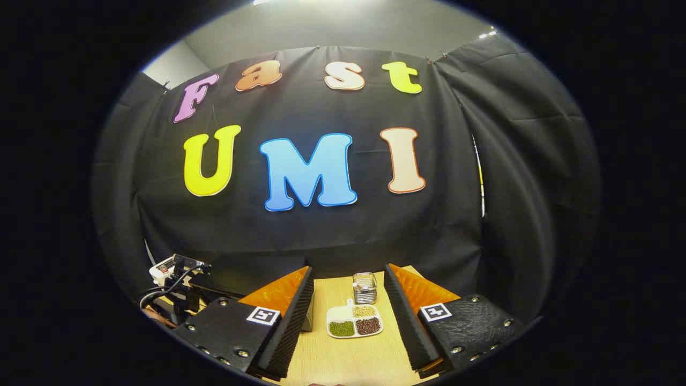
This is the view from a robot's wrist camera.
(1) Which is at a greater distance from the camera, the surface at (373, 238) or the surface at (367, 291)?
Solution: the surface at (373, 238)
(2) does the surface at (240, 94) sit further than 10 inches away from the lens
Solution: yes
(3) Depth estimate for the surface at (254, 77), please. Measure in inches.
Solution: 23.1 inches
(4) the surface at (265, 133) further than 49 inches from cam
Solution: no
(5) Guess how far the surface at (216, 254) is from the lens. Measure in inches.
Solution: 22.6 inches
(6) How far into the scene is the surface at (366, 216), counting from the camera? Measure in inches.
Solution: 27.0 inches
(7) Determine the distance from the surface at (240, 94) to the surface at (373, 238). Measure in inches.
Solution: 38.8 inches
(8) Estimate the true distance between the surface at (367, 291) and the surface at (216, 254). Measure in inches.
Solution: 25.9 inches
